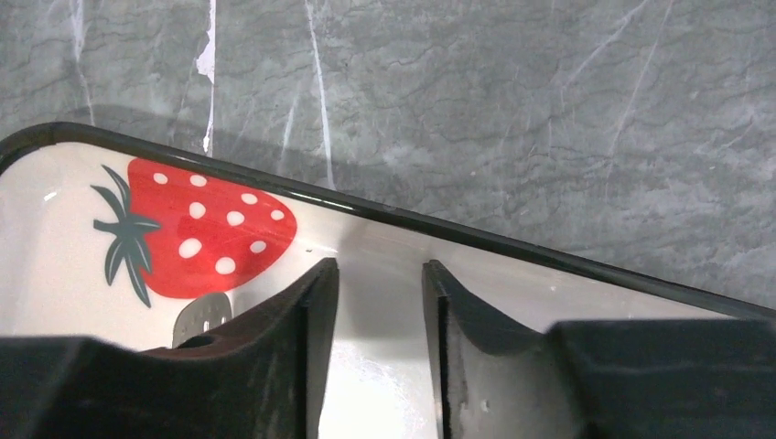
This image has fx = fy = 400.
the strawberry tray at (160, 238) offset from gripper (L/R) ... 9 cm to the left
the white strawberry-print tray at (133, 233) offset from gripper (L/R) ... 10 cm to the left
